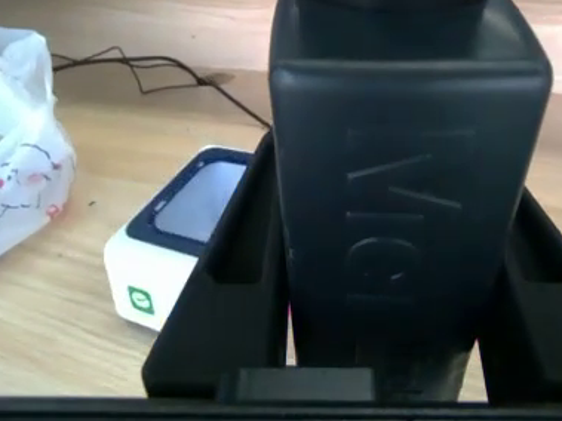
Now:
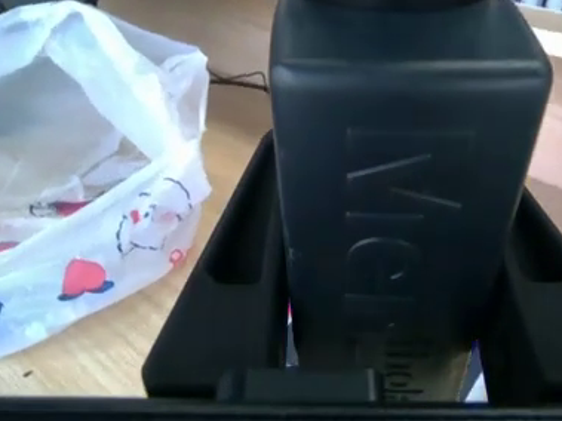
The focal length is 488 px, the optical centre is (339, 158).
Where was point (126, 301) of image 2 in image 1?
[9, 254]
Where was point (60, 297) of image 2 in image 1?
out of view
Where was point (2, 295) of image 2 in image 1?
out of view
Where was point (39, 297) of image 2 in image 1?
out of view
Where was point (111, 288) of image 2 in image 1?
out of view
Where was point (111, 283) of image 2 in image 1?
out of view
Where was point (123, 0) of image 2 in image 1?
out of view
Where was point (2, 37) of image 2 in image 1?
out of view
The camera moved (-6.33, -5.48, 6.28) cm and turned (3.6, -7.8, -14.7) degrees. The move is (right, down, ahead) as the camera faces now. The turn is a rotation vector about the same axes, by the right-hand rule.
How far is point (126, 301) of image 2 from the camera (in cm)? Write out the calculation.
Same point in image 1: (9, 254)
Lens distortion: small
Without the rotation = (9, 254) rotated by (-3.6, 7.8, 14.7) degrees = (79, 204)
Parallax in y = 204 − 301 = -97 px
Pixels from centre = 204 − 158 = 46 px
Depth = (focal length × move down − pixels from centre × move ahead) / parallax = (488 × (-5.48) − 46 × 6.28) / (-97) = (-2674.24 − 288.88) / (-97) = -2963.12 / (-97) = 30.5 cm
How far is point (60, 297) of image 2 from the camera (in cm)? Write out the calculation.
Same point in image 1: out of view, so can't triangulate
Estimated depth ≈ 27.6 cm
